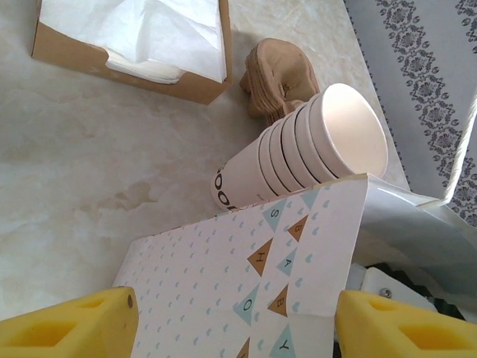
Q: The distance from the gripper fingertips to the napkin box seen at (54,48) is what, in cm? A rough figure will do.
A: 32 cm
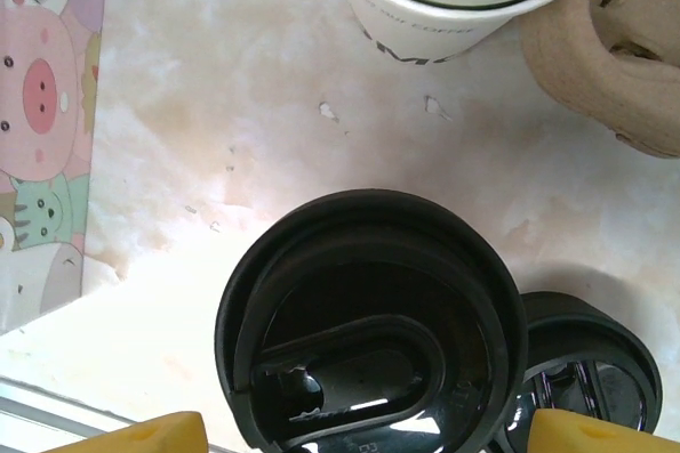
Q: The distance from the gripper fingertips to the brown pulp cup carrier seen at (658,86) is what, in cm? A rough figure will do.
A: 14 cm
